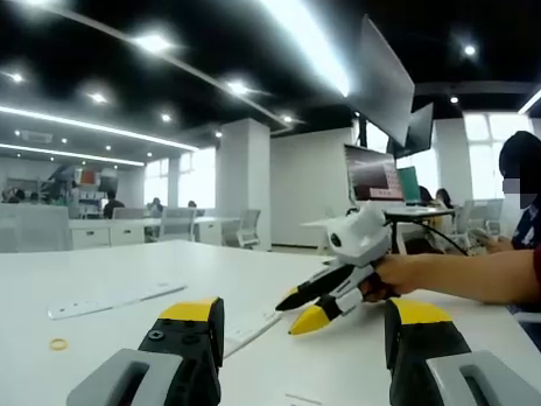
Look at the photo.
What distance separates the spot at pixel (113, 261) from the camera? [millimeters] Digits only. 672
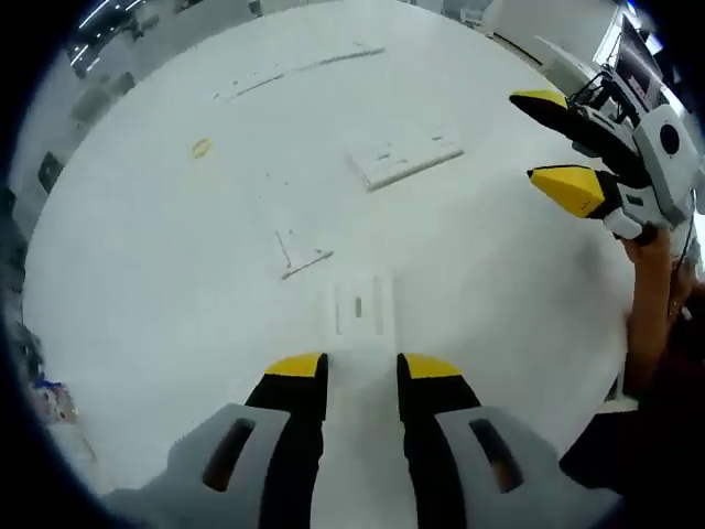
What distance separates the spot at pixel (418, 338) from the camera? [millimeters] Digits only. 151
